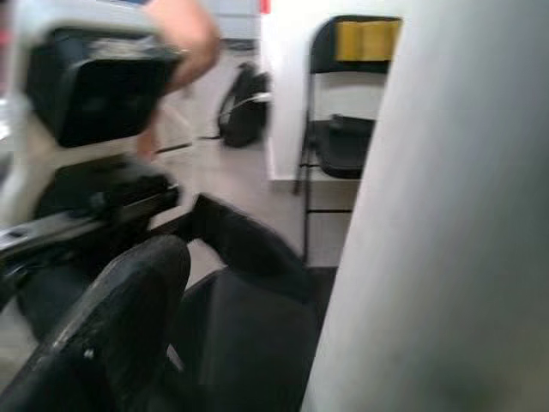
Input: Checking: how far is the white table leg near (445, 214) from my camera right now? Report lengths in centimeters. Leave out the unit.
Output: 5.5
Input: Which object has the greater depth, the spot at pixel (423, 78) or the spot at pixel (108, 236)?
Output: spot at pixel (108, 236)
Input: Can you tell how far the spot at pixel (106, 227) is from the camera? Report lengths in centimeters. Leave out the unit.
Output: 12.0
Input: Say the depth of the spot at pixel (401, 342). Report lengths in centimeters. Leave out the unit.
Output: 6.3
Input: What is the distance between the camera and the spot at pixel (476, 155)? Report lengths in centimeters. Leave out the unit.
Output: 5.1
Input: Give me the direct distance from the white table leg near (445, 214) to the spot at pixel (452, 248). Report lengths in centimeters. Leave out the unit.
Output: 0.6
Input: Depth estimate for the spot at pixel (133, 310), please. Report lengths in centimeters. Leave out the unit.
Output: 6.8
